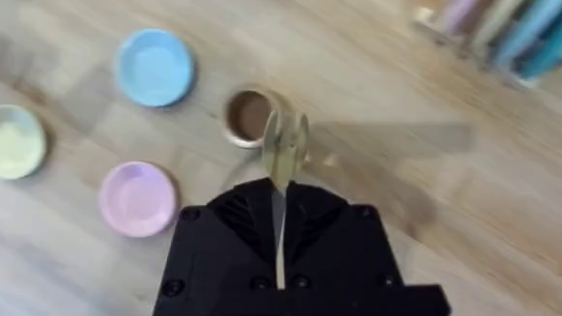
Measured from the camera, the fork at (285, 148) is 8.0 inches away.
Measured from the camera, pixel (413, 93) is 14.0 inches away.
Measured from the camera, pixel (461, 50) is 13.6 inches away.
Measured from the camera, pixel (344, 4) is 14.0 inches away.
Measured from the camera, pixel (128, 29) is 14.5 inches away.
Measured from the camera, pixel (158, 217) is 14.4 inches away.
